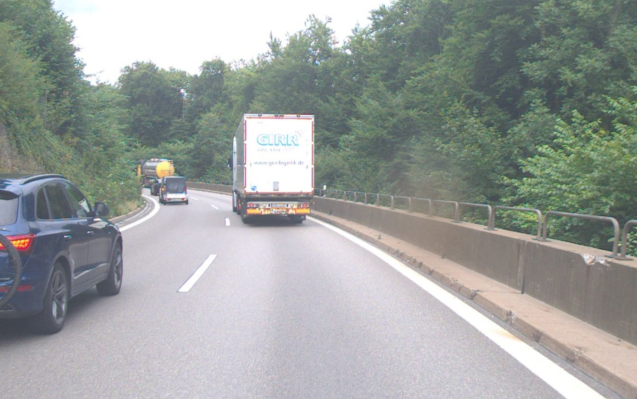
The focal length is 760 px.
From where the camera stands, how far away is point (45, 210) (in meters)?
8.16

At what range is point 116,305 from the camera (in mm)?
9873

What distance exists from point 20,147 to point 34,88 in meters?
3.32

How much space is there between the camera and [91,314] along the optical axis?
29.9 ft

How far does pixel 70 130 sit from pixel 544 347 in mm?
26196

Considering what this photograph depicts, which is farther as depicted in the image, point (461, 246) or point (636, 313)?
point (461, 246)

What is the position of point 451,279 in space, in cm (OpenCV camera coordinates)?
(209, 120, 1191)

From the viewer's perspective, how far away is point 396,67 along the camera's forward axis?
6736 cm

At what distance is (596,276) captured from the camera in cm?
806

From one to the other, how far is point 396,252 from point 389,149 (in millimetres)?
46497

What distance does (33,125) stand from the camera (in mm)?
24114

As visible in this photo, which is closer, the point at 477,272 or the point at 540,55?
the point at 477,272

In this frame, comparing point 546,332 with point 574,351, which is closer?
point 574,351

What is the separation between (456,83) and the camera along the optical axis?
135 feet

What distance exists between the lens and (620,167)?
61.0 feet

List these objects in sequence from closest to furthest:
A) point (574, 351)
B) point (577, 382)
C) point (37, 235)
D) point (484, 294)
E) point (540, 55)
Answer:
point (577, 382), point (574, 351), point (37, 235), point (484, 294), point (540, 55)

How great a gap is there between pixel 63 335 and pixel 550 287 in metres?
5.80

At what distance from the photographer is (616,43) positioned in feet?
88.1

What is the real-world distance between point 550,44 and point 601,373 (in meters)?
25.3

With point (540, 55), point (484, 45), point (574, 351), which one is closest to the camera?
point (574, 351)

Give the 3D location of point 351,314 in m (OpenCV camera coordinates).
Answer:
(0.39, 1.32, 9.15)

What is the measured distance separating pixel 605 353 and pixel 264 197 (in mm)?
21025

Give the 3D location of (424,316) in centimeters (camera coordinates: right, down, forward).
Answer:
(124, 131, 894)
